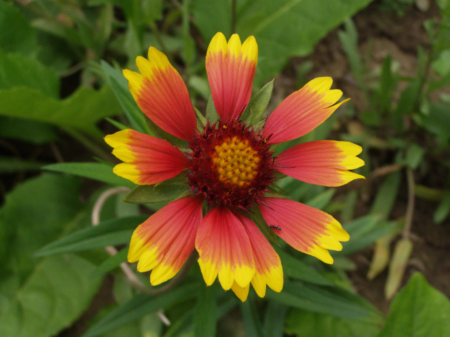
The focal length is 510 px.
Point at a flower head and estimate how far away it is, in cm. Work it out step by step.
Location: (229, 171)
Edge pixels: (151, 47), (274, 290)
Size in pixels = sqrt((274 - 151)^2 + (290 - 47)^2) = 272 px
Actual size: about 6.7 cm
Depth = focal length * actual size / size in pixels = 510 * 6.7 / 272 = 12.6 cm
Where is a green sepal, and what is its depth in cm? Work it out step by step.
Location: (159, 192)
Edge pixels: (123, 199), (189, 186)
Size in pixels = sqrt((189 - 123)^2 + (199 - 186)^2) = 67 px
Actual size: about 1.6 cm
Depth = focal length * actual size / size in pixels = 510 * 1.6 / 67 = 12.2 cm
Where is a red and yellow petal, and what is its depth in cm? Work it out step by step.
Location: (163, 94)
Edge pixels: (138, 56), (189, 139)
Size in pixels = sqrt((189 - 138)^2 + (139 - 56)^2) = 97 px
Actual size: about 2.3 cm
Depth = focal length * actual size / size in pixels = 510 * 2.3 / 97 = 12.1 cm
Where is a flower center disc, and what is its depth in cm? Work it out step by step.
Location: (230, 165)
Edge pixels: (205, 127), (254, 201)
Size in pixels = sqrt((254 - 205)^2 + (201 - 127)^2) = 89 px
Actual size: about 2.3 cm
Depth = focal length * actual size / size in pixels = 510 * 2.3 / 89 = 13.2 cm
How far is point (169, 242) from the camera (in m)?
0.117
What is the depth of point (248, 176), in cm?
12.9
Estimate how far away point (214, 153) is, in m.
0.130
